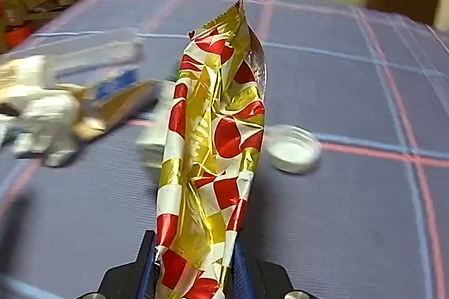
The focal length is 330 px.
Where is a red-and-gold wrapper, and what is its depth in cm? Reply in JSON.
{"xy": [216, 115], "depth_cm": 15.2}
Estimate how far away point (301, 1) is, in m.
0.506
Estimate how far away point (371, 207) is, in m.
0.208
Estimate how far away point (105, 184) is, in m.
0.231
